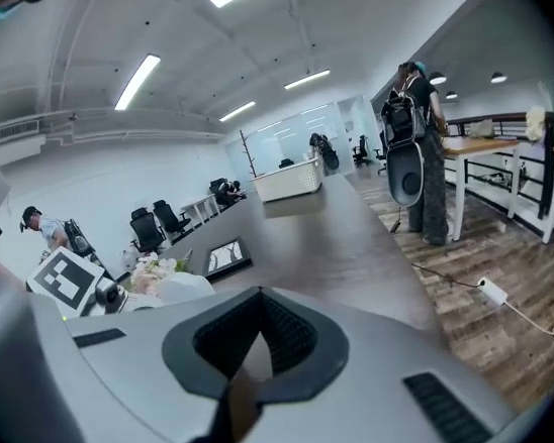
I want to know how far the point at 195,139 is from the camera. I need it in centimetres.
Looks like 424 cm.
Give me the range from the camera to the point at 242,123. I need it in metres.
Approximately 4.76 m.
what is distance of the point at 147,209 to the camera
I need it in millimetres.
Maybe 2755 mm.
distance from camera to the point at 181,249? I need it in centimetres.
The camera is 54 cm from the point at 181,249.
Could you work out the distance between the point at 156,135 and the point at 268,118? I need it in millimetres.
Straight line: 3450 mm.
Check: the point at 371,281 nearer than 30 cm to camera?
yes
